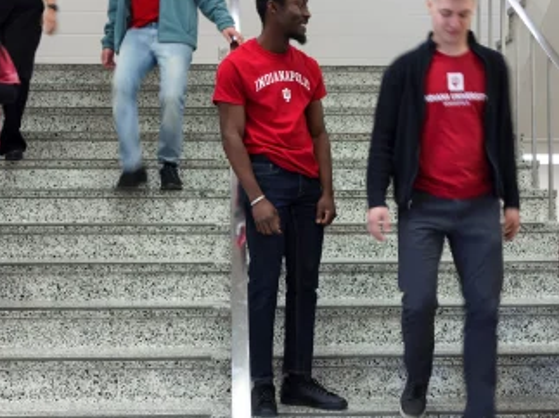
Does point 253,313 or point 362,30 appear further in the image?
point 362,30

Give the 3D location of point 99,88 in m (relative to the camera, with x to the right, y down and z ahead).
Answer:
(-0.90, -0.60, 4.80)

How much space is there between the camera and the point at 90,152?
4349mm

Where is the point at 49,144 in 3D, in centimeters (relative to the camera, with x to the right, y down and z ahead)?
(-104, -29, 436)

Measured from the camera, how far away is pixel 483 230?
103 inches

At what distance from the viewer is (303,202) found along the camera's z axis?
9.64ft

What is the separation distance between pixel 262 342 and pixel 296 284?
0.67 feet

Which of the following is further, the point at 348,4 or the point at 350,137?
the point at 348,4

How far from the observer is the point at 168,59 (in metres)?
3.93

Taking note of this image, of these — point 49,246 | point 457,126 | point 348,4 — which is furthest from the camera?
point 348,4

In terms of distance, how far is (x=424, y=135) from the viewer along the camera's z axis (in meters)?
2.65

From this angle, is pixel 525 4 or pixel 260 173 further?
pixel 525 4

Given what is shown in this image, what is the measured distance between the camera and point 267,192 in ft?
9.50

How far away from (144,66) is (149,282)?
1.01 meters

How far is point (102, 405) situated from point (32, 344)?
404 mm

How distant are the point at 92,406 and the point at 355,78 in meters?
2.71

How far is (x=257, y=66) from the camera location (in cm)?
292

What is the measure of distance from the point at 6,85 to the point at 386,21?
4.12 metres

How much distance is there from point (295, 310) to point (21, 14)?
2.03 metres

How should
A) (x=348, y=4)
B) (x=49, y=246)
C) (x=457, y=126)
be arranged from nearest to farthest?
(x=457, y=126), (x=49, y=246), (x=348, y=4)

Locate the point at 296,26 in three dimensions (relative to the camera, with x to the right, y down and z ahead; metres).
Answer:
(0.05, -0.55, 2.91)

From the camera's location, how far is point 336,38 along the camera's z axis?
672 cm

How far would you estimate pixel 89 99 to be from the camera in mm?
4771
